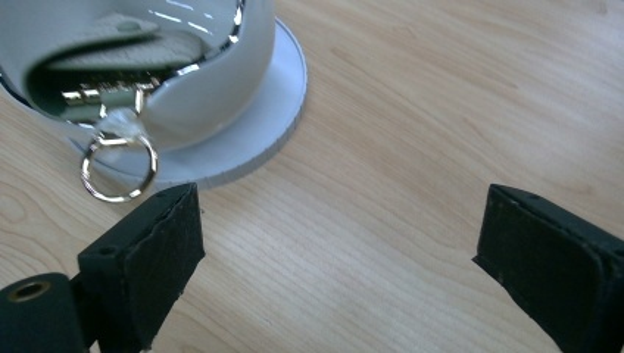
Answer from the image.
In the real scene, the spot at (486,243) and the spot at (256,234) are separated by 5 in, point to point.
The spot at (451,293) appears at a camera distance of 7 in.
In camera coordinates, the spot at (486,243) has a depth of 3 in.
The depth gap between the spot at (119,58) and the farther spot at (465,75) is 5 in.
